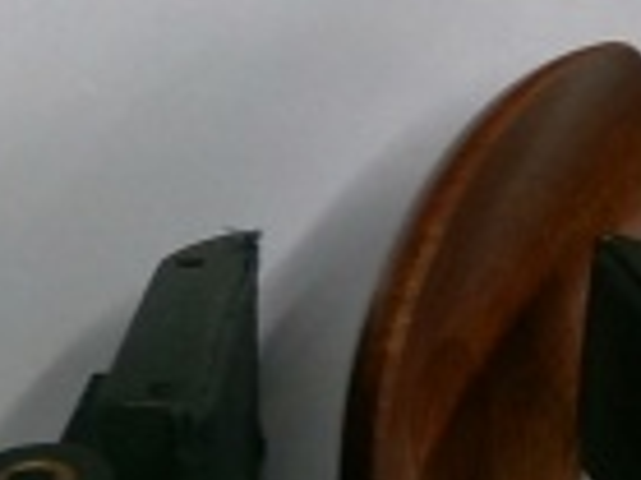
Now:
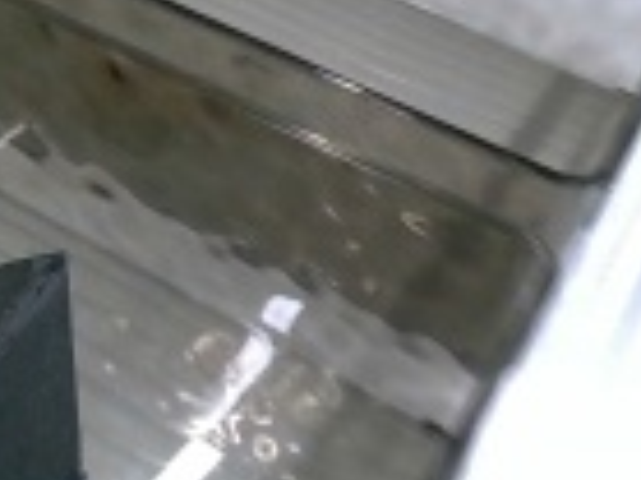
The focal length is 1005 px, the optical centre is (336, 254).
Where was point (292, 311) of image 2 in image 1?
out of view
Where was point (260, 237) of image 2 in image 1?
out of view
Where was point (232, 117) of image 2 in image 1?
out of view
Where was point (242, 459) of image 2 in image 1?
out of view
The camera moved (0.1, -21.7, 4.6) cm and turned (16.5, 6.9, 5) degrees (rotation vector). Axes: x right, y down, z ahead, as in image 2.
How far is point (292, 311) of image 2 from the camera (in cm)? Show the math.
Same point in image 1: out of view, so can't triangulate
Estimated depth ≈ 26.1 cm
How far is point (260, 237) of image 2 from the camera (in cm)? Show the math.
Same point in image 1: out of view, so can't triangulate
Estimated depth ≈ 25.0 cm
